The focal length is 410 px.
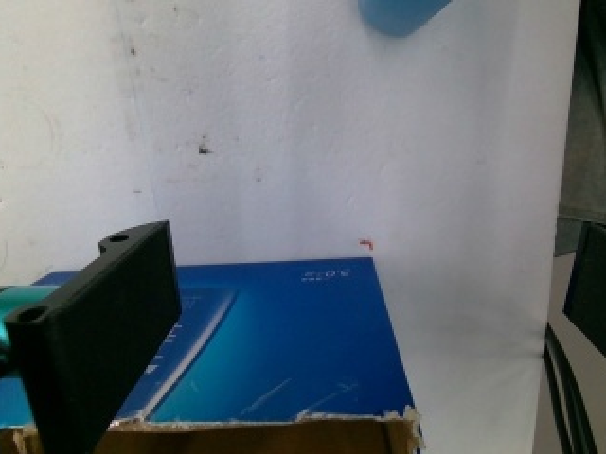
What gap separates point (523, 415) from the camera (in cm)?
35.0

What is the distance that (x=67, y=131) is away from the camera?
0.968 ft

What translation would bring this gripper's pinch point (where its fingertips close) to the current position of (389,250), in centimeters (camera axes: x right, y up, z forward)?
(4.7, -1.0, 19.8)

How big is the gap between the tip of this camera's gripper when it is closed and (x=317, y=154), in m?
0.19

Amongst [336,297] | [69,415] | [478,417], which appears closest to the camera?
[69,415]

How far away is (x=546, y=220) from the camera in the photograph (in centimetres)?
29.8

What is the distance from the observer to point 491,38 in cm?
26.4

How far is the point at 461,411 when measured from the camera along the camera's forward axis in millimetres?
350

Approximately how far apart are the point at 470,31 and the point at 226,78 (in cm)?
16.5

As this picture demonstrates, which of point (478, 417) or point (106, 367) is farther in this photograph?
point (478, 417)

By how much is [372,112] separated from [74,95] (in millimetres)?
201

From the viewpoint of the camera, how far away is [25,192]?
12.18 inches

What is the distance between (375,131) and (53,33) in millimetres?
219

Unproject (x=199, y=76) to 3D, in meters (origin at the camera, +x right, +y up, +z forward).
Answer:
(-0.068, 0.100, 0.280)

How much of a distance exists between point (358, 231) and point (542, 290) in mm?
158

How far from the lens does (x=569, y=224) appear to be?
0.37 meters

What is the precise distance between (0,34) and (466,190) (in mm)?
329

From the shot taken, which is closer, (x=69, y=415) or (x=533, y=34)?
(x=69, y=415)

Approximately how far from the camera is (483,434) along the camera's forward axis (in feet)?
1.17

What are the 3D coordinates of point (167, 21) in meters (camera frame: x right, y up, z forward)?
(-0.086, 0.132, 0.271)

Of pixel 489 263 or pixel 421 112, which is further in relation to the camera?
pixel 489 263

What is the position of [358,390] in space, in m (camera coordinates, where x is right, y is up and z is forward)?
(0.024, -0.069, 0.172)

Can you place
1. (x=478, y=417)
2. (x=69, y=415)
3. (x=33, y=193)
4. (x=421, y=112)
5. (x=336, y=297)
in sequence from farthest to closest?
(x=478, y=417)
(x=33, y=193)
(x=421, y=112)
(x=336, y=297)
(x=69, y=415)

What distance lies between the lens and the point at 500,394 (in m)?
0.34

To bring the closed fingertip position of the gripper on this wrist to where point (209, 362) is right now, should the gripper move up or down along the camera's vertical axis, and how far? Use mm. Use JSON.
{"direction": "down", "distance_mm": 57}

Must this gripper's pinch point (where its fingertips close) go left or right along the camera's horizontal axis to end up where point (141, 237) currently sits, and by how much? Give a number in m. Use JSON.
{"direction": "left", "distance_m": 0.053}

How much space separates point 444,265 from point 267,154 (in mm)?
158
